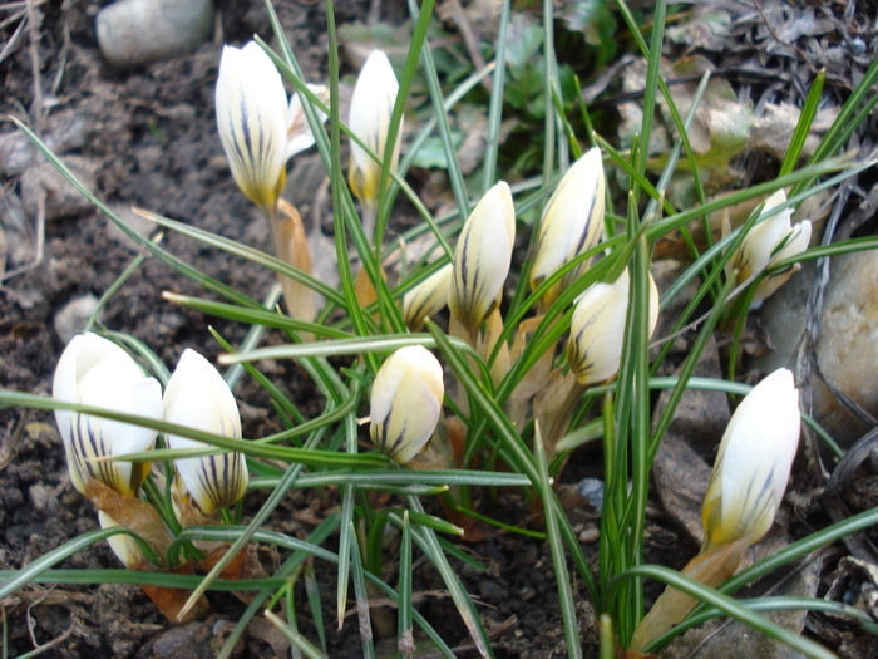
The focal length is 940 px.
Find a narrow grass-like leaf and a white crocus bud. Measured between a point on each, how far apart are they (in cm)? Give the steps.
Narrow grass-like leaf: pixel (558, 554), depth ≈ 18.0 cm
White crocus bud: pixel (753, 463), depth ≈ 17.7 cm
Difference across the image ≈ 4.1 cm
Depth difference = 18.0 − 17.7 = 0.3 cm
Total distance = √(difference across the image² + depth difference²) = √(4.1² + 0.3²) = 4.1 cm
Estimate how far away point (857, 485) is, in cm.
21.6
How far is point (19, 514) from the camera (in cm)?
24.1
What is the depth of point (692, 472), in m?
0.236
